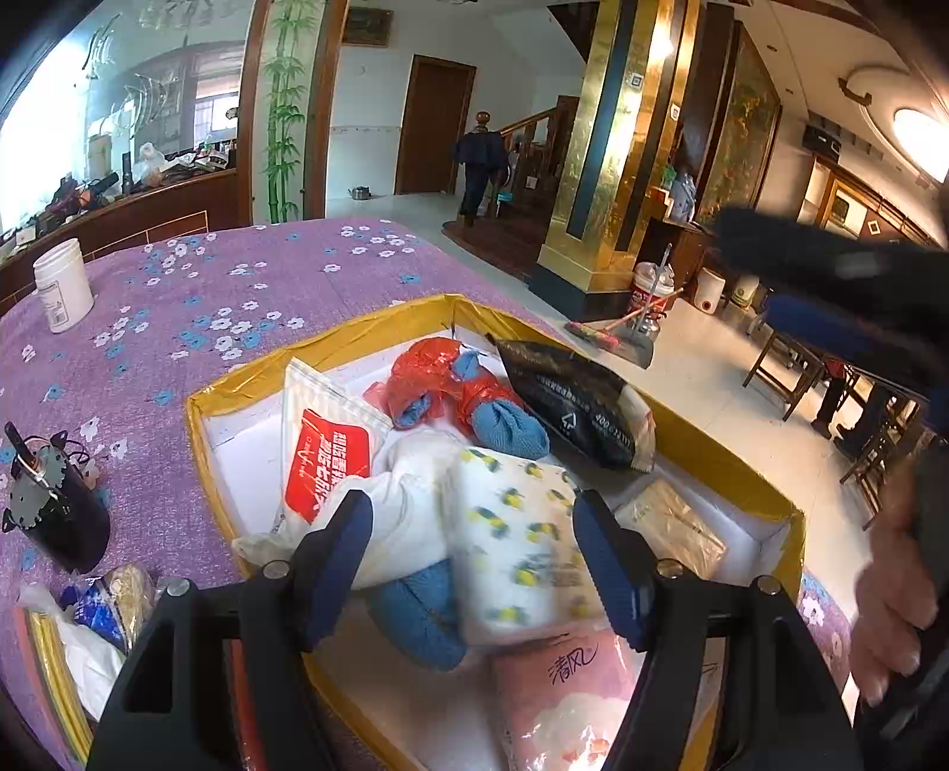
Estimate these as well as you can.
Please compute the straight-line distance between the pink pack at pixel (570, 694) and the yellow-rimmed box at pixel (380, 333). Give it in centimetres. Approx. 25.1 cm.
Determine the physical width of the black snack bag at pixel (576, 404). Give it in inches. Approx. 1.9 in.
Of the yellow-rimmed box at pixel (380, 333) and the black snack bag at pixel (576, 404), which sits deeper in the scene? The yellow-rimmed box.
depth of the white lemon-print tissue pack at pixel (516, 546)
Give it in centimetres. Approx. 11.7 cm.
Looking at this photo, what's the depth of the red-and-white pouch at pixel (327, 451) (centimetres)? Approx. 16.5 cm.
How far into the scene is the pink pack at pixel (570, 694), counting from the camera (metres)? Approx. 0.099 m.
